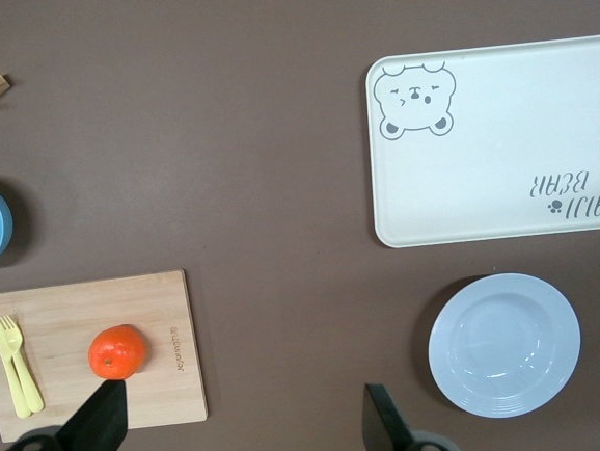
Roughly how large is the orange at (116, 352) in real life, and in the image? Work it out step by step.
Physical size ≈ 7.3 cm
Opposite edges: (105, 330), (128, 376)
Size in pixels = √((128 - 105)² + (376 - 330)²) = 51 px
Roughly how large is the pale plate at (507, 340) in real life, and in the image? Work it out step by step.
Physical size ≈ 22.2 cm
Opposite edges: (429, 345), (579, 345)
Size in pixels = 579 - 429 = 150 px
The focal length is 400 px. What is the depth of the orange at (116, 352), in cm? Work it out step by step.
Depth = focal length × physical size / size in pixels = 400 × 7.3 / 51 = 57.3 cm
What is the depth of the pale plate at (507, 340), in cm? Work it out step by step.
Depth = focal length × physical size / size in pixels = 400 × 22.2 / 150 = 59.2 cm
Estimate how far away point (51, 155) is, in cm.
58.4
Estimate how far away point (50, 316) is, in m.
0.604
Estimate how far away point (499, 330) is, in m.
0.604
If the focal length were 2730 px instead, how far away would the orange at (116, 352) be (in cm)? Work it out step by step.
Depth = focal length × physical size / size in pixels = 2730 × 7.3 / 51 = 390.8 cm
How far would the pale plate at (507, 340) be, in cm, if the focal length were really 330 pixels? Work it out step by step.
Depth = focal length × physical size / size in pixels = 330 × 22.2 / 150 = 48.8 cm
